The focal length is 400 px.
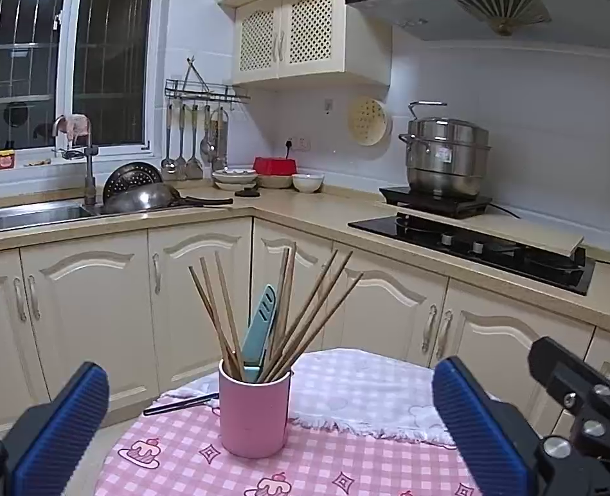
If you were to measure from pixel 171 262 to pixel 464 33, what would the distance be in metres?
1.401

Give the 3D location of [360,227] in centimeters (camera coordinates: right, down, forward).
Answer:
(17.6, -6.4, 123.8)

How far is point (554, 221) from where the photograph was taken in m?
1.236

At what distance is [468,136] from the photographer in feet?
3.676

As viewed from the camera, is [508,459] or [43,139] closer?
[508,459]

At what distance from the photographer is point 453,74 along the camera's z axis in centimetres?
141.1

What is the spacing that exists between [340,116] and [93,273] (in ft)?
4.369

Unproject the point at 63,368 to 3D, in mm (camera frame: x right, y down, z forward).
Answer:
(-793, 405, 1094)

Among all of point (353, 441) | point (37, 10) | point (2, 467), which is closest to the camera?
point (2, 467)

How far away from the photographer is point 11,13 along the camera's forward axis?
1.131 metres

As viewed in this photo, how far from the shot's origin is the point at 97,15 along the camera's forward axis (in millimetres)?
1421

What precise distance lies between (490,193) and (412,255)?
24.40 inches

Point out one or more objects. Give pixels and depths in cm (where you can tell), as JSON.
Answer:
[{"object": "table stand cream cabinets", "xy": [73, 311], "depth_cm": 108.3}, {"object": "sink", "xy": [35, 215]}, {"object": "dark utensil", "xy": [180, 404], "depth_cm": 49.3}, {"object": "round table", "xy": [112, 471], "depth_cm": 35.2}, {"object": "steel steamer pot", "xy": [446, 159], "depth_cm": 113.9}, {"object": "white fringed cloth", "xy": [362, 394], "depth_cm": 55.2}]

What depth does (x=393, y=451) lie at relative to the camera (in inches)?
17.31

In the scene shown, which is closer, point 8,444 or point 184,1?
point 8,444

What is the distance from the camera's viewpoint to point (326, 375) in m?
0.597

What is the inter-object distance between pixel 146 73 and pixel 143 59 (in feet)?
0.250

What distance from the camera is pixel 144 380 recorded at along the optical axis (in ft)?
4.398
